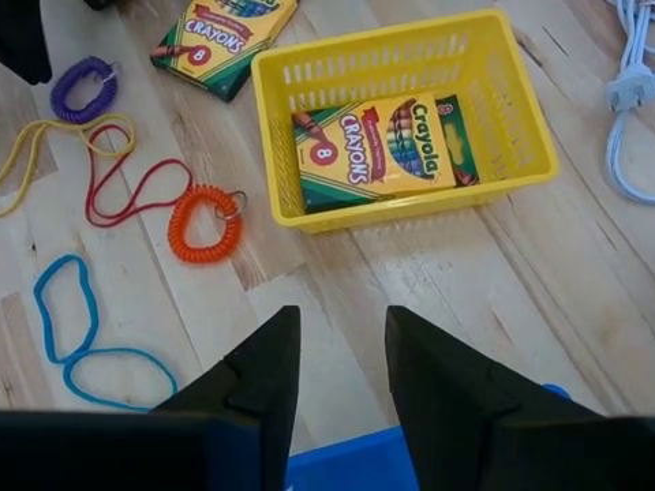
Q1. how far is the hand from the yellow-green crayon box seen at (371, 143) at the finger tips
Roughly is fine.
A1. 21 cm

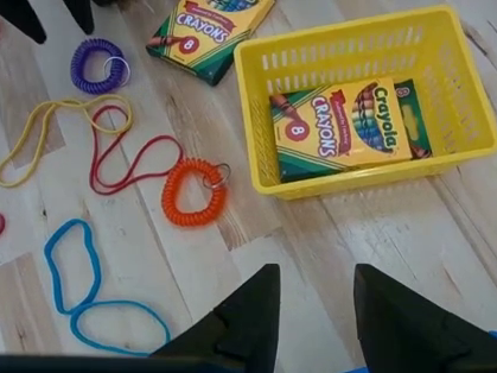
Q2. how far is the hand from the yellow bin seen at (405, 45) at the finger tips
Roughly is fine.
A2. 24 cm

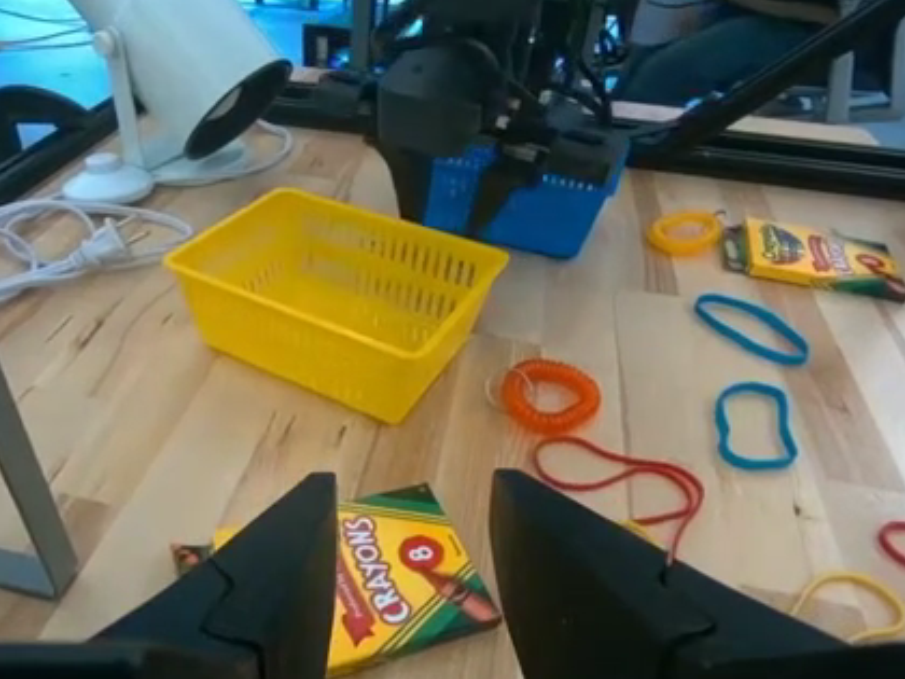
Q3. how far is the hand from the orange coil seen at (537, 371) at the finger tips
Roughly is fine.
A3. 29 cm

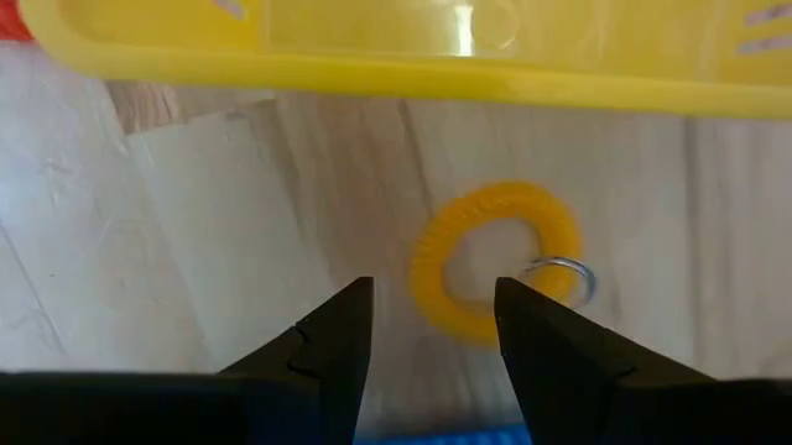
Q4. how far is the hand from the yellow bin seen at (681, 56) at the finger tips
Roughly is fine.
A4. 9 cm

